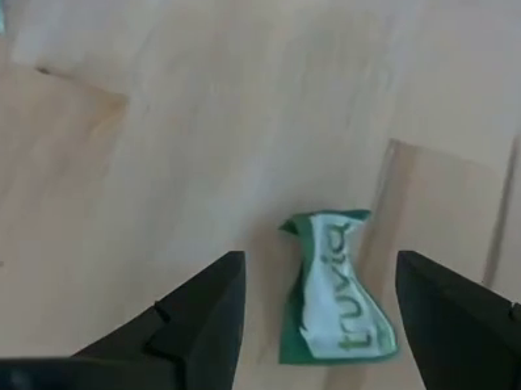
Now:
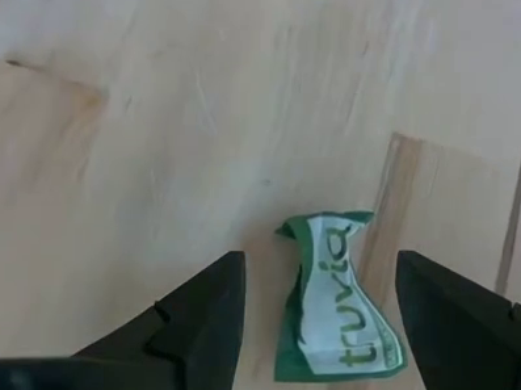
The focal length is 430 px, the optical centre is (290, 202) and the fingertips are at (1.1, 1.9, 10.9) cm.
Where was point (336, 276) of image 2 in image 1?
[335, 268]
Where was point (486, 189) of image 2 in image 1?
[475, 191]
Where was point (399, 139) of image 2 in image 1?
[395, 145]
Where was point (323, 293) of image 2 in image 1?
[323, 284]
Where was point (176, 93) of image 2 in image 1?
[191, 100]
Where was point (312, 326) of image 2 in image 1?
[313, 314]
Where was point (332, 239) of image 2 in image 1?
[332, 235]
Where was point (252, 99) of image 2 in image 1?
[260, 106]
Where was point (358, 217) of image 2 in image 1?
[357, 215]
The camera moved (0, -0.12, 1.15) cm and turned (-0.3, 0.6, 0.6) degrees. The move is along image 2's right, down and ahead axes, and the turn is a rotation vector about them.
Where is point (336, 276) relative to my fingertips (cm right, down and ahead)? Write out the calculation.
Same point in image 1: (335, 268)
Lens distortion: small
With the camera's turn undone = (335, 268) rotated by (0.3, -0.6, -0.6) degrees = (331, 265)
Disparity in y = 265 − 276 = -11 px
Pixels from centre = 265 − 202 = 63 px
Depth = (focal length × move down − pixels from centre × move ahead) / disparity = (430 × (-0.12) − 63 × 1.15) / (-11) = (-51.6 − 72.45) / (-11) = -124.05 / (-11) = 11.3 cm
Right of the camera = (x − centre x) × depth / focal length = (336 − 290) × 11.3 / 430 = 1.2 cm
Down from the camera = (y − centre y) × depth / focal length = (276 − 202) × 11.3 / 430 = 1.9 cm
From the fingertips = (right, down, depth) − fingertips = (1.2, 1.9, 11.3) − (1.1, 1.9, 10.9) = (0.1, 0.0, 0.4) cm
Between the fingers? yes
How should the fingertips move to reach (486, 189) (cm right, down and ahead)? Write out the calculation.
Same point in image 1: (475, 191)
Lens distortion: small
With the camera's turn undone = (475, 191) rotated by (0.3, -0.6, -0.6) degrees = (470, 187)
Disparity in x = 470 − 486 = -16 px
Pixels from centre = 470 − 290 = 180 px
Depth = (focal length × move right − pixels from centre × move ahead) / disparity = (430 × 0 − 180 × 1.15) / (-16) = (0 − 207) / (-16) = -207 / (-16) = 12.9 cm
Right of the camera = (x − centre x) × depth / focal length = (486 − 290) × 12.9 / 430 = 5.9 cm
Down from the camera = (y − centre y) × depth / focal length = (189 − 202) × 12.9 / 430 = -0.4 cm
From the fingertips = (right, down, depth) − fingertips = (5.9, -0.4, 12.9) − (1.1, 1.9, 10.9) = (4.8, -2.3, 2.0) cm
Between the fingers? no
